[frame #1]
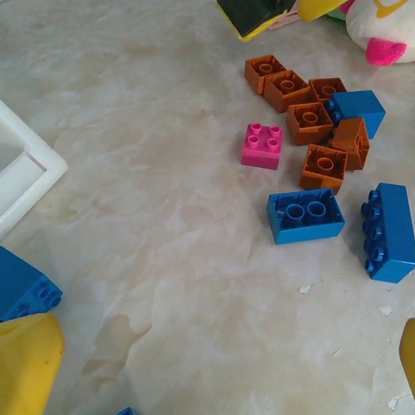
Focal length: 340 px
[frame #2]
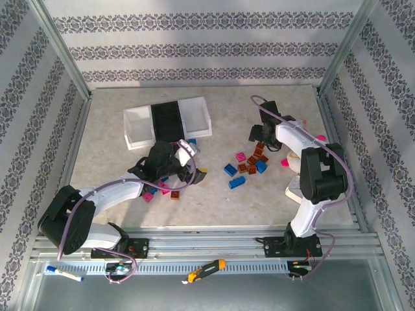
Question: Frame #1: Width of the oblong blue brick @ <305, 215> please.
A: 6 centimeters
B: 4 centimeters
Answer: B

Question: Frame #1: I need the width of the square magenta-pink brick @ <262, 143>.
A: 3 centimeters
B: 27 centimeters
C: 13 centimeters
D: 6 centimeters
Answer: A

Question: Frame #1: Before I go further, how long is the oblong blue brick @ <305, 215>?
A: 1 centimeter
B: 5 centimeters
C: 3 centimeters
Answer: B

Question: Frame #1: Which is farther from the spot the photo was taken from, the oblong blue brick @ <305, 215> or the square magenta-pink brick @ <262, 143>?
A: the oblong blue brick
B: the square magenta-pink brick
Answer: B

